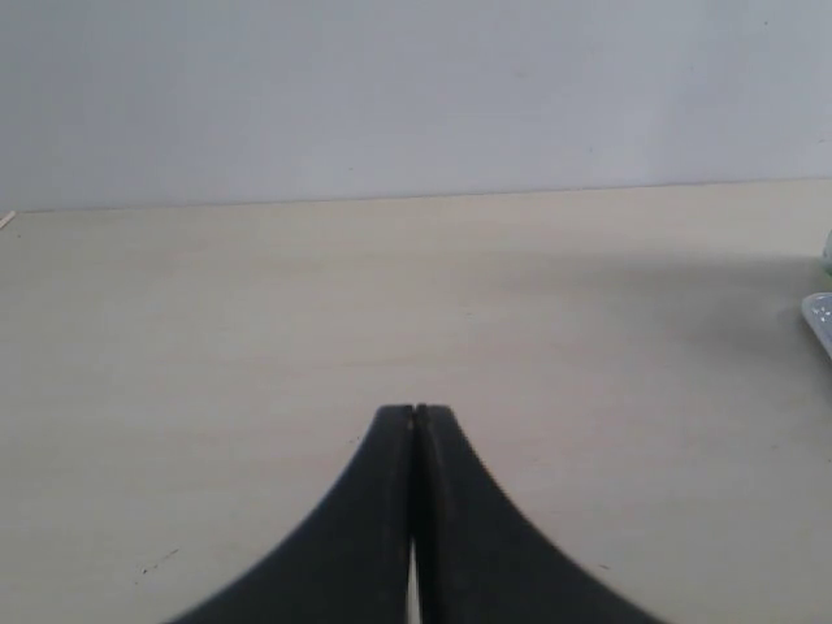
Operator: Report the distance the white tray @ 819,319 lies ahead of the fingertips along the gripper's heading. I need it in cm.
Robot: 31.8 cm
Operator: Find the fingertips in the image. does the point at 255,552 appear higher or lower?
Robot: lower
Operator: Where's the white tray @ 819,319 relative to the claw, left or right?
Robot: right
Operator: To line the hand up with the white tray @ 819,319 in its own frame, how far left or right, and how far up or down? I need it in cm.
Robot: right by 28.5 cm / down by 11.2 cm
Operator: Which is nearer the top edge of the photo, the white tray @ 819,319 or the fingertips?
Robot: the white tray @ 819,319
